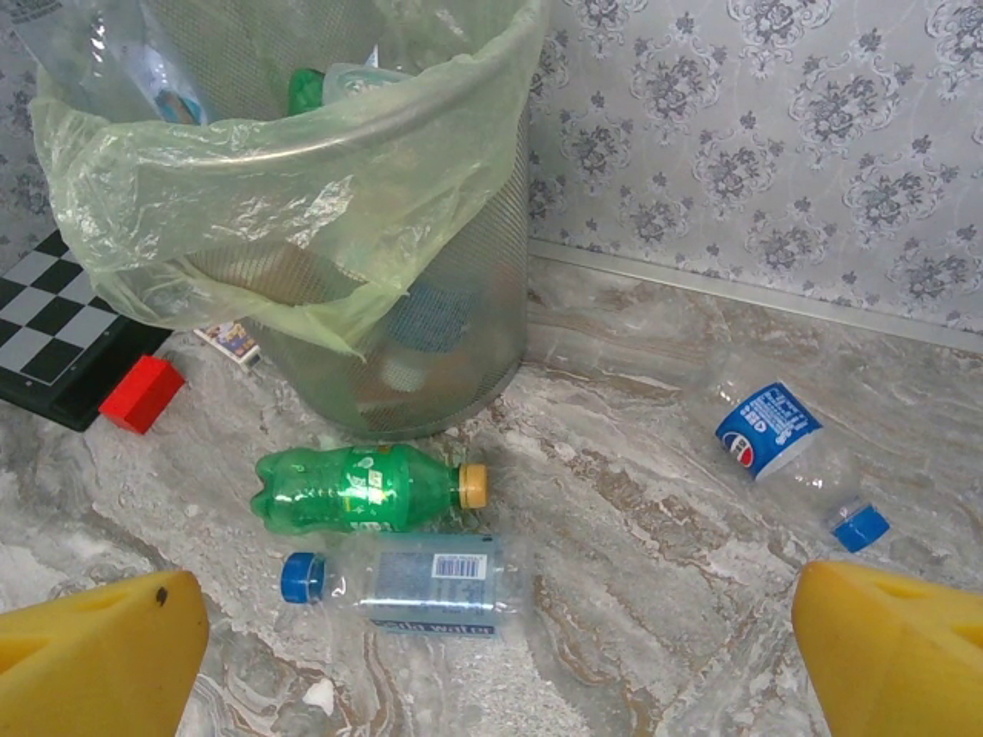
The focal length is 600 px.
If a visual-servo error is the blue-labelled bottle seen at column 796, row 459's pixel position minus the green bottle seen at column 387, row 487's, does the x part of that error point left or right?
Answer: right
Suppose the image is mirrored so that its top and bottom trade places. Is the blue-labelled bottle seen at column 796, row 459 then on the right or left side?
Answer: right
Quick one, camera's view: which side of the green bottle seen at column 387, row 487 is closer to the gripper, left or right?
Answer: right
